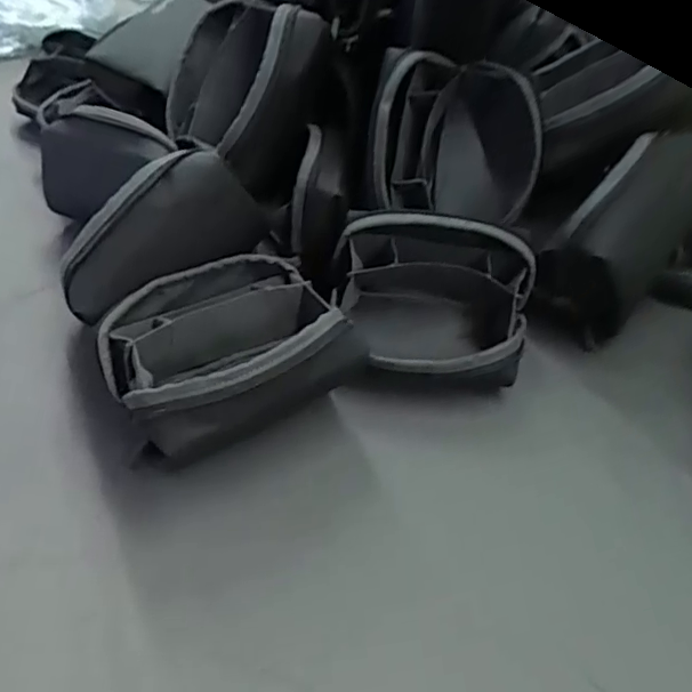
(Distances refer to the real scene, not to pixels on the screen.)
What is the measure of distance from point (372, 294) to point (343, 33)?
10.30 inches

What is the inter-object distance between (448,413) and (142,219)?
11.22 inches

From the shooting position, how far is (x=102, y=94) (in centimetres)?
73.2

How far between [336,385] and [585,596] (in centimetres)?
26.7

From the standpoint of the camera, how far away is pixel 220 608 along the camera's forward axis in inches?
19.70

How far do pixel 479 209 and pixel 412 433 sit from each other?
0.215 meters

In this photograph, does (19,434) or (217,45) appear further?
(217,45)

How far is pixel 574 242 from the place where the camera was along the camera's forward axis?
20.09 inches

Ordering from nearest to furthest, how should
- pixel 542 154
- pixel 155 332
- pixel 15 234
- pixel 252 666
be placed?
pixel 155 332
pixel 252 666
pixel 542 154
pixel 15 234

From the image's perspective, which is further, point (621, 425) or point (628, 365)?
point (628, 365)

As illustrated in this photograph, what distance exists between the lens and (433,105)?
22.19 inches

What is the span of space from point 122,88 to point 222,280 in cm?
33.4

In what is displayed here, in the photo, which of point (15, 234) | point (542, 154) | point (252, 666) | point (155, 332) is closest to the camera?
point (155, 332)

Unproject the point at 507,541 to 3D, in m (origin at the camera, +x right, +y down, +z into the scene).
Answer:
(0.135, 0.163, 0.531)

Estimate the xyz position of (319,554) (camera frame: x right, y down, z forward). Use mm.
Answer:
(-22, 170, 520)

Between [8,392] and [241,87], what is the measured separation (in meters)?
0.342

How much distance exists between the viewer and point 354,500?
1.731 ft

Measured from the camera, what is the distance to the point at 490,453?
52.9 centimetres

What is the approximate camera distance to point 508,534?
20.89 inches

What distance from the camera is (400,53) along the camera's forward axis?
545mm

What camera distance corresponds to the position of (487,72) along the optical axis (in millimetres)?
542

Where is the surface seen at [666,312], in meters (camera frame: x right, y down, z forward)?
(0.315, -0.033, 0.627)

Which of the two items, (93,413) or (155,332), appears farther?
(93,413)
